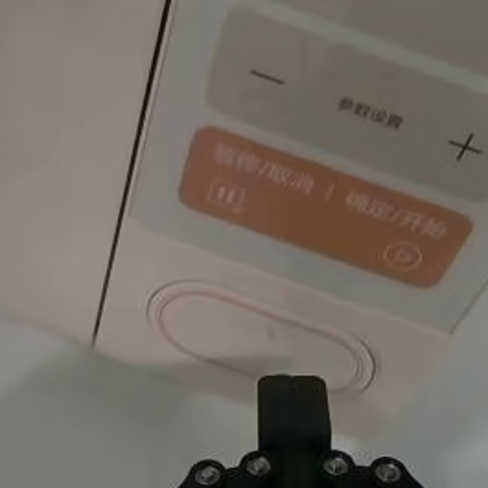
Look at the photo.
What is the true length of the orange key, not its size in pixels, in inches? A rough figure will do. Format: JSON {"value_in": 2}
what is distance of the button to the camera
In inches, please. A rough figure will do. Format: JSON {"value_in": 7}
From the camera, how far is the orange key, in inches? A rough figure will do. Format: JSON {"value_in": 6}
